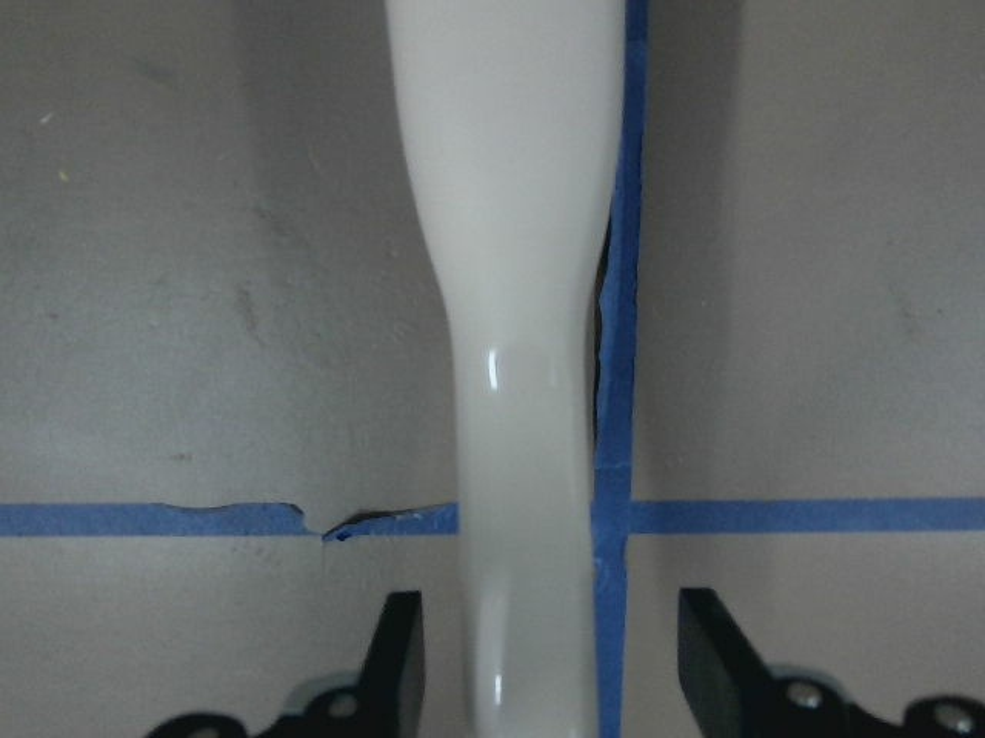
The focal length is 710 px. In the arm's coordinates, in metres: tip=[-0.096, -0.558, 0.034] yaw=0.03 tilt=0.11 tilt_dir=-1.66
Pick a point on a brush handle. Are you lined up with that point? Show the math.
Brush handle: pixel (508, 83)
Going straight down, the gripper lands at: (541, 550)
Offset right in the picture ~ -0.007 m
Offset up in the picture ~ 0.112 m
Picture right, in the arm's axes = (cos(yaw), sin(yaw)) = (cos(0.03), sin(0.03)) = (1.000, 0.030)
Picture up, in the arm's axes = (-sin(yaw), cos(yaw)) = (-0.030, 1.000)
Move = offset right * picture right + offset up * picture up = -0.007 * (1.000, 0.030) + 0.112 * (-0.030, 1.000) = (-0.010, 0.112) m
New position = tip + move = (-0.096, -0.558) + (-0.010, 0.112) = (-0.106, -0.446) m
Length of the move = sqrt((-0.010)**2 + 0.112**2) = 0.112 m
Lined up (within 0.02 m)? 0.112 >= 0.02, so no
